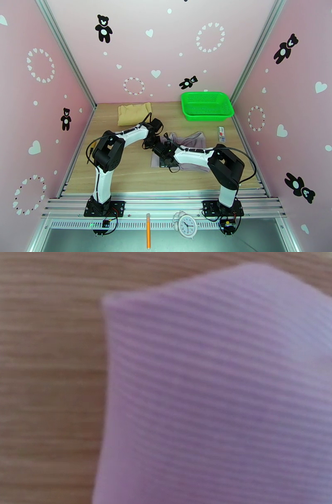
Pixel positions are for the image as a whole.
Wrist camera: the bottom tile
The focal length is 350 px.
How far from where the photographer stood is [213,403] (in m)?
0.067

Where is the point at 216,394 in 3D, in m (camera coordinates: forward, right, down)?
(0.067, 0.010, 0.003)

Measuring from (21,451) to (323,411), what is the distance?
69mm

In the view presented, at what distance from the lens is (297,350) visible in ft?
0.220

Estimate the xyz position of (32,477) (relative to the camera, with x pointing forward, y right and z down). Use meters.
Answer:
(0.078, -0.033, 0.025)

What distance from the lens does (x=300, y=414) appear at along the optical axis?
66mm

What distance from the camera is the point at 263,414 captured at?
0.067 meters

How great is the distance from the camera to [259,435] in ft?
0.224

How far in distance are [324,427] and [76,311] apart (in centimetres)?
5.7

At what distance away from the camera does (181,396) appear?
68 mm

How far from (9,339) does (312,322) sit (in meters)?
0.065

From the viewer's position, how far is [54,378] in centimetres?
7.0

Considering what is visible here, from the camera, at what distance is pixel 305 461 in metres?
0.069

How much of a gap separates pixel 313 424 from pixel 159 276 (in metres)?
0.044
